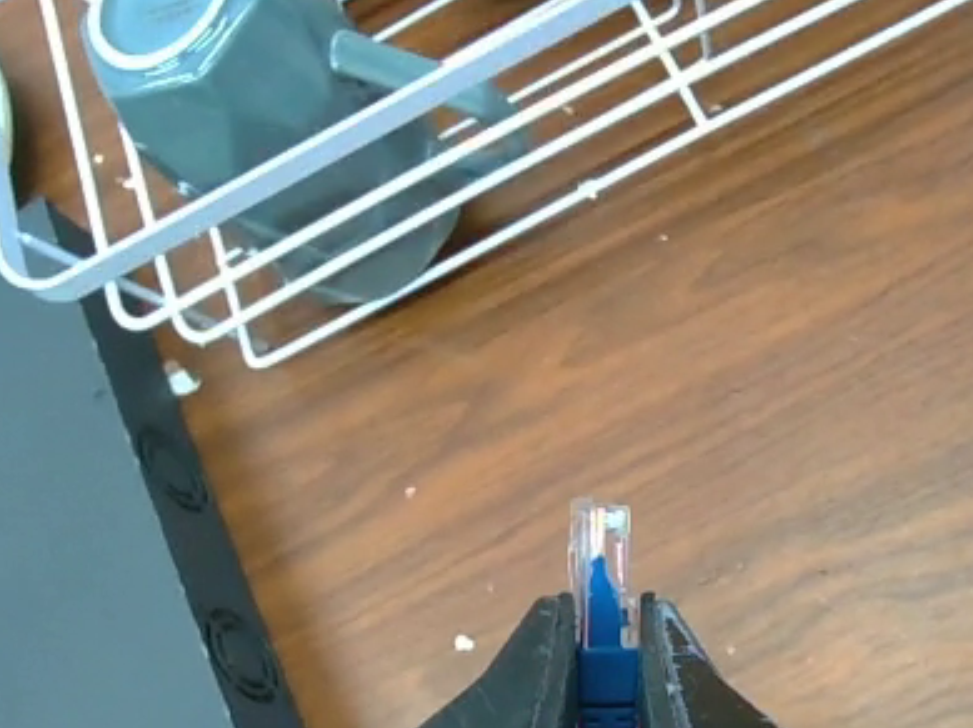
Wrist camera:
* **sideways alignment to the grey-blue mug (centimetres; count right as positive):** -10.5
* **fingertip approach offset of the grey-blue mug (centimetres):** 18.2
